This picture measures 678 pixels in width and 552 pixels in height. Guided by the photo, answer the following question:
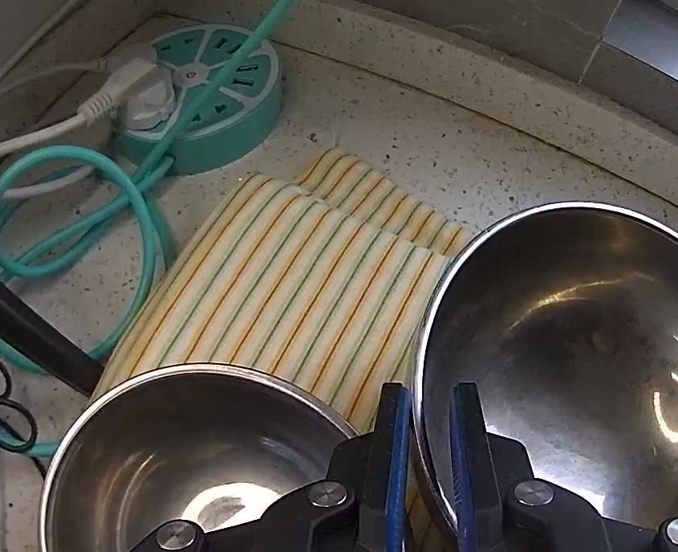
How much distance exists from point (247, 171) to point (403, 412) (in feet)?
0.70

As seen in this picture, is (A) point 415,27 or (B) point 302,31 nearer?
(A) point 415,27

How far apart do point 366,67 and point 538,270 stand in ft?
0.74

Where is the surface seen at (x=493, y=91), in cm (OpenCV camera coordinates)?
(9.8, -12.3, 29.8)

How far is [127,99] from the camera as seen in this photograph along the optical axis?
240 millimetres

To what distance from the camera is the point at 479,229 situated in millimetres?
275

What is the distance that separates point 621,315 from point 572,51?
18.4cm

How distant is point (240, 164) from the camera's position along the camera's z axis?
290 millimetres

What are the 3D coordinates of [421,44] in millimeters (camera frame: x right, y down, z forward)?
(49, -151, 294)

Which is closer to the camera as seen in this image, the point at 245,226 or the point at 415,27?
the point at 245,226

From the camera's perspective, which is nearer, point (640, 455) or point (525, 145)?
point (640, 455)

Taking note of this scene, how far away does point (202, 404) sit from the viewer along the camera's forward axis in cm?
14.5

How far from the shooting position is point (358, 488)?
85 millimetres

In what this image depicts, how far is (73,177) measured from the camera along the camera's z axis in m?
0.25

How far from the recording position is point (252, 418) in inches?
5.80

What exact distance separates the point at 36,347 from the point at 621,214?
239 millimetres

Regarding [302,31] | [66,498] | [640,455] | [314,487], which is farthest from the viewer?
[302,31]

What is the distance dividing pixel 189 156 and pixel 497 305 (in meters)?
0.20

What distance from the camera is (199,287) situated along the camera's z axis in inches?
8.28

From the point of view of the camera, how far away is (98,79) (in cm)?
32.6

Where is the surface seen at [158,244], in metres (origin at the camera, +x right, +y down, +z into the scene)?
(-0.099, -0.016, 0.257)

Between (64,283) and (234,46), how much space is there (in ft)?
0.60

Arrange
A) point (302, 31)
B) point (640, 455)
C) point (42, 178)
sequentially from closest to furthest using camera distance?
point (640, 455) < point (42, 178) < point (302, 31)
